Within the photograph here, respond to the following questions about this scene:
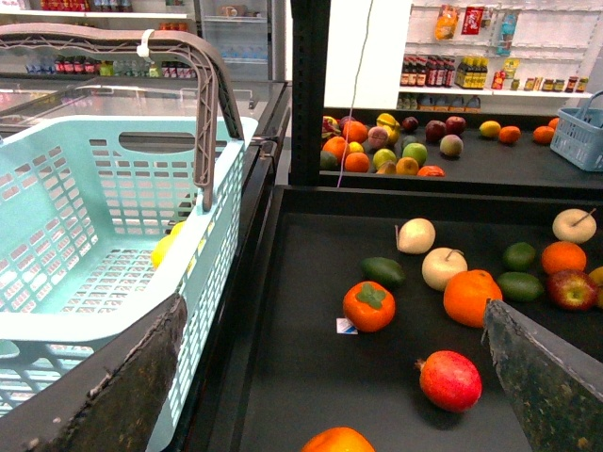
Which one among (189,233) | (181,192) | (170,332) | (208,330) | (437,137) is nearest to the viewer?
(170,332)

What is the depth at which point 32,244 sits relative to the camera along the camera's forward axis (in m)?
0.43

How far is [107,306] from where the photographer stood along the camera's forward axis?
1.480ft

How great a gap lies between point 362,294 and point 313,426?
21.9 cm

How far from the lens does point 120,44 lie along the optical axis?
0.28 meters

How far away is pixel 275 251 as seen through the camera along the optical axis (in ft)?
2.62

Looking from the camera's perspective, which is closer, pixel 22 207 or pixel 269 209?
pixel 22 207

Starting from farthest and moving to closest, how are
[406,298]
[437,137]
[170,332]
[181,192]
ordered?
[437,137] → [406,298] → [181,192] → [170,332]

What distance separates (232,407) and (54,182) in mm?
352

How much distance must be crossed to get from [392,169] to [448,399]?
2.414ft

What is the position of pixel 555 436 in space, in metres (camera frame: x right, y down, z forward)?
(0.053, 0.043, 0.077)

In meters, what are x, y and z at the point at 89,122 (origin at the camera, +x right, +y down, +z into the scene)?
(-0.278, -0.141, 0.491)

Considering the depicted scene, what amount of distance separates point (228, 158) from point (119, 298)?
251 millimetres

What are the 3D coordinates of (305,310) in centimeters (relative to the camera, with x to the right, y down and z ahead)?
(0.9, 14.5, 68.3)

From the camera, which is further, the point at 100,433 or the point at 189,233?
the point at 189,233

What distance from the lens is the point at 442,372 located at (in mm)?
497

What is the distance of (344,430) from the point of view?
1.366 feet

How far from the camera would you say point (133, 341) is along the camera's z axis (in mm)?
79

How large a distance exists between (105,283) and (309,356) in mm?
317

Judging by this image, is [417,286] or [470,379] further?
[417,286]

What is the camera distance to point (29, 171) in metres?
0.43

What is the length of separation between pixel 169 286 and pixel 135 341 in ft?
0.45

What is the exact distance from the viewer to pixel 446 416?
511 millimetres
